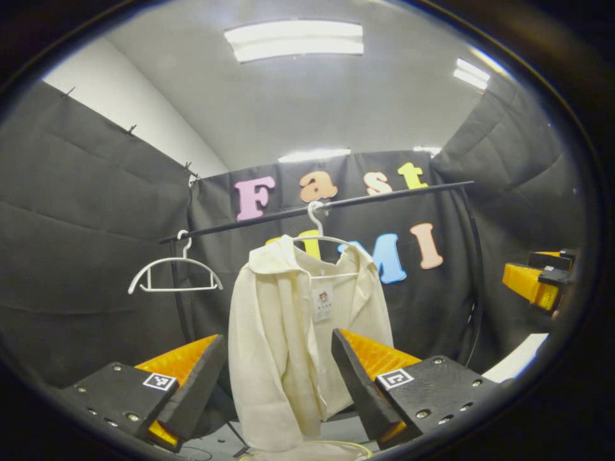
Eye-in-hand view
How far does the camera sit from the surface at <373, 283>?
Around 506 mm.

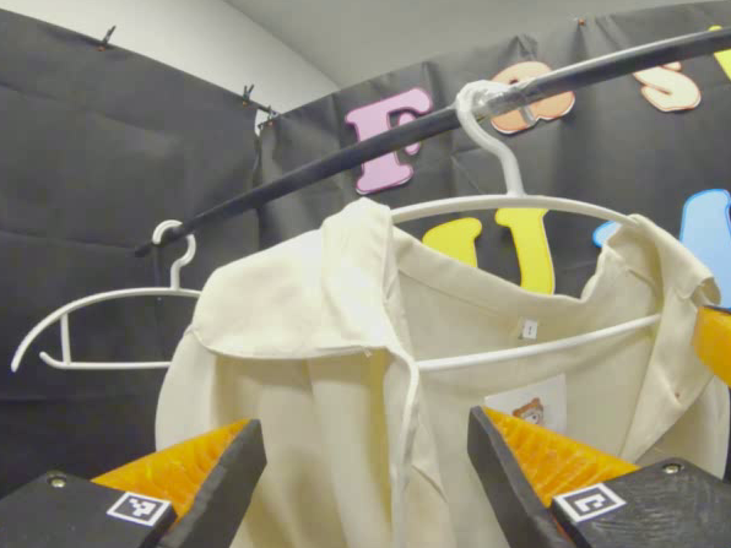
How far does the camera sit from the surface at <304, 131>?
Around 1346 mm.

